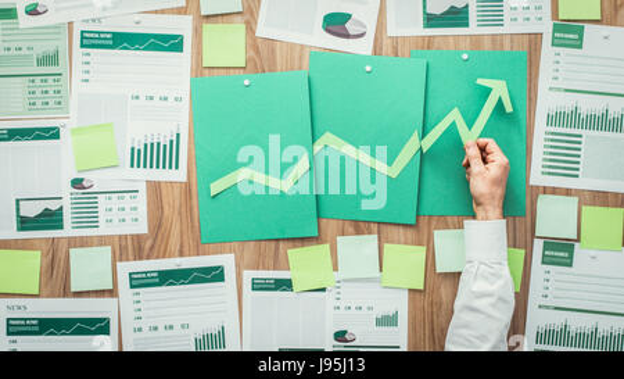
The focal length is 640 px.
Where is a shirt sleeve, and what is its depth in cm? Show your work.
Position in the image: (483, 290)
Edge pixels: (477, 349), (490, 221)
Size in the image = √((490 − 477)² + (349 − 221)²) = 129 px
Real size ≈ 21.4 cm
Depth = focal length × real size / size in the image = 640 × 21.4 / 129 = 106.2 cm
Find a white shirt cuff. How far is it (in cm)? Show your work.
Position in the image: (486, 240)
Edge pixels: (463, 225), (506, 254)
Size in the image = √((506 − 463)² + (254 − 225)²) = 52 px
Real size ≈ 8.7 cm
Depth = focal length × real size / size in the image = 640 × 8.7 / 52 = 107.1 cm
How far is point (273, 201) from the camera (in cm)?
112.2
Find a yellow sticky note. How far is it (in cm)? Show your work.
Position in the image: (94, 146)
Edge pixels: (72, 139), (118, 157)
Size in the image = √((118 − 72)² + (157 − 139)²) = 49 px
Real size ≈ 8.7 cm
Depth = focal length × real size / size in the image = 640 × 8.7 / 49 = 113.6 cm
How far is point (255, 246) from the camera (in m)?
1.13
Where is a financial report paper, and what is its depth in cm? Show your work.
Position in the image: (136, 90)
Edge pixels: (121, 17), (154, 179)
Size in the image = √((154 − 121)² + (179 − 17)²) = 165 px
Real size ≈ 29.4 cm
Depth = focal length × real size / size in the image = 640 × 29.4 / 165 = 114.0 cm
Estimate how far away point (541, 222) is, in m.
1.13
